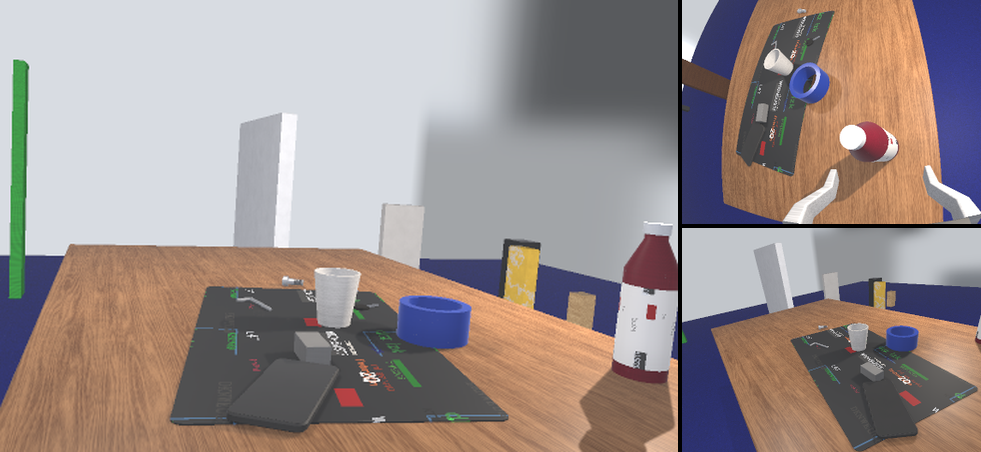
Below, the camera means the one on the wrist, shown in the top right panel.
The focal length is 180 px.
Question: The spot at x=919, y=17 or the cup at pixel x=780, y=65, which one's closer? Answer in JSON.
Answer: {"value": "cup at pixel x=780, y=65"}

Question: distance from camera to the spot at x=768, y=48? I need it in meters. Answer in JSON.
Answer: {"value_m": 0.682}

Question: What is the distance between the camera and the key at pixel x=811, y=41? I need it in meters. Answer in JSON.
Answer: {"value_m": 0.566}

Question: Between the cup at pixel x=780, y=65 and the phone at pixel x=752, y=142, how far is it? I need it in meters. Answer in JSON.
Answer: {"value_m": 0.263}

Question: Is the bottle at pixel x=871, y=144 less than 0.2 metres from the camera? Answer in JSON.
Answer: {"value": false}

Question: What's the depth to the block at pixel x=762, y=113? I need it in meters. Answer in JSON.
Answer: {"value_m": 0.563}

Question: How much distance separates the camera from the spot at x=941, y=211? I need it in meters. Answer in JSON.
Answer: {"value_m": 0.283}

